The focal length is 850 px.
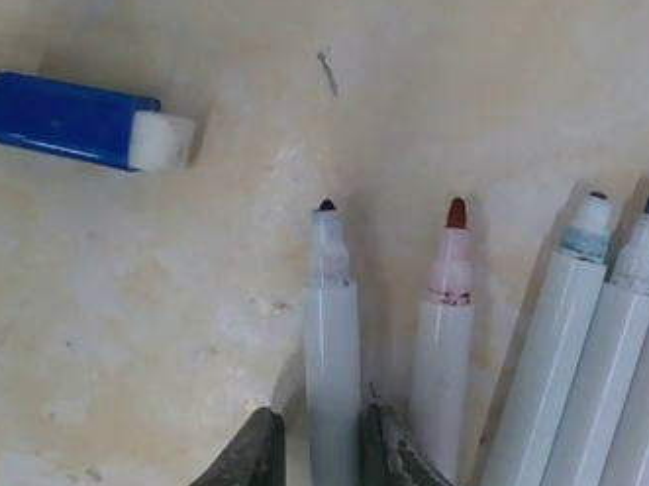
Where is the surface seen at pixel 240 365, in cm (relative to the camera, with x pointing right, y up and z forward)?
(-1.5, -2.2, 15.1)

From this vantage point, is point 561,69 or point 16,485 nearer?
point 561,69

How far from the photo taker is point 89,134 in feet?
0.445

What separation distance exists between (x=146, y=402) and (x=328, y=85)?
0.065 metres

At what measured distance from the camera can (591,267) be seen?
0.134m

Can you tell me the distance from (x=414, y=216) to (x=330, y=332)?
2.4cm

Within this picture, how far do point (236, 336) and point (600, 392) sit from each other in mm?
63

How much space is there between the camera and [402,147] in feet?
0.468

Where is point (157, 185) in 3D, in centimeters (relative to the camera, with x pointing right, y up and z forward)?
(-2.9, 1.0, 14.9)

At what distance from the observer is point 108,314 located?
15.3 cm

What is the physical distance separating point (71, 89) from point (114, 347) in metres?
0.047

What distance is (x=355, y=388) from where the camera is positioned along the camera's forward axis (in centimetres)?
14.3

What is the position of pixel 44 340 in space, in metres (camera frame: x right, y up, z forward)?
(-0.051, -0.018, 0.155)

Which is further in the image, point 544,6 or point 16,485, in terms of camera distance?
point 16,485

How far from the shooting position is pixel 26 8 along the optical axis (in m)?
0.148

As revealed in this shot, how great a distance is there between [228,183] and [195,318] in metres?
0.025

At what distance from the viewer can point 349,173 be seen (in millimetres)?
144

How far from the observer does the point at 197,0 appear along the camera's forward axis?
144 millimetres

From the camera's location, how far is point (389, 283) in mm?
146

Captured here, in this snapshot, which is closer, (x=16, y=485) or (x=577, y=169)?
(x=577, y=169)
